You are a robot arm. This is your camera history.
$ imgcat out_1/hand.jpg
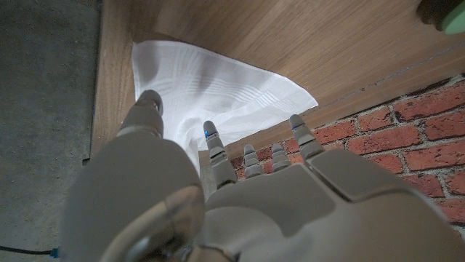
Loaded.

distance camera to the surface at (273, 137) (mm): 666
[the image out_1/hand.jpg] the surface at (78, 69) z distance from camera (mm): 782
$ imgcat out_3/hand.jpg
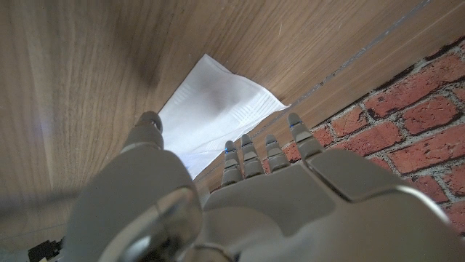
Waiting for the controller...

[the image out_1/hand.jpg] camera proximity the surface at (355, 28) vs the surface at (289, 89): surface at (355, 28)
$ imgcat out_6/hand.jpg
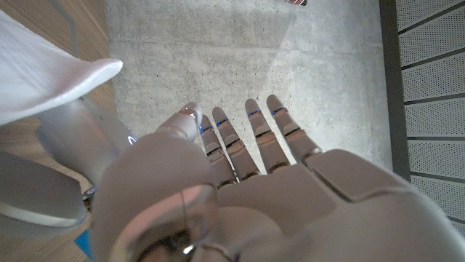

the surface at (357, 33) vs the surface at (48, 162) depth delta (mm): 736
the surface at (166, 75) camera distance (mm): 648
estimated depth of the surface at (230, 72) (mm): 735
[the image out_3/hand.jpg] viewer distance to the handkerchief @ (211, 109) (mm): 239
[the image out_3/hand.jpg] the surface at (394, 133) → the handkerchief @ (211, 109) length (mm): 492
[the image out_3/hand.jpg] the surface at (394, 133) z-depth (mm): 420
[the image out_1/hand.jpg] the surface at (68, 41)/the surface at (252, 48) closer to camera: surface at (252, 48)
